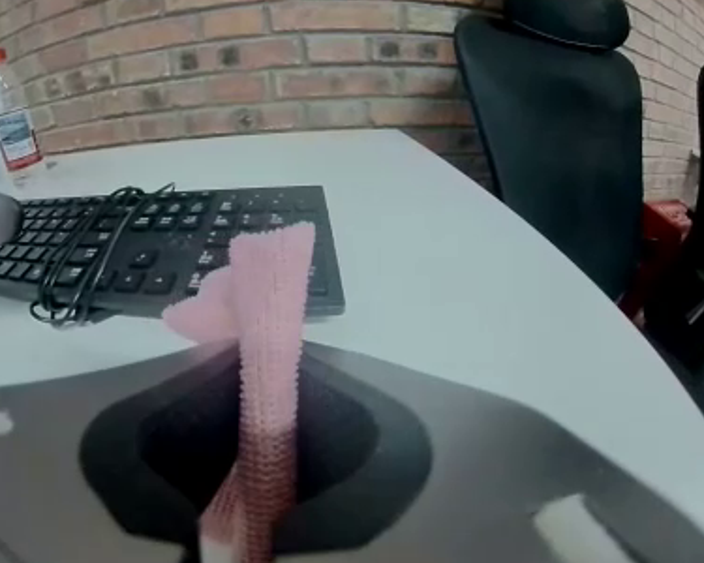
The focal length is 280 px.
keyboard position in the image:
column 156, row 239
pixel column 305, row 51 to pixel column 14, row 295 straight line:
20.5 inches.
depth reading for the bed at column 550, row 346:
No bed visible.
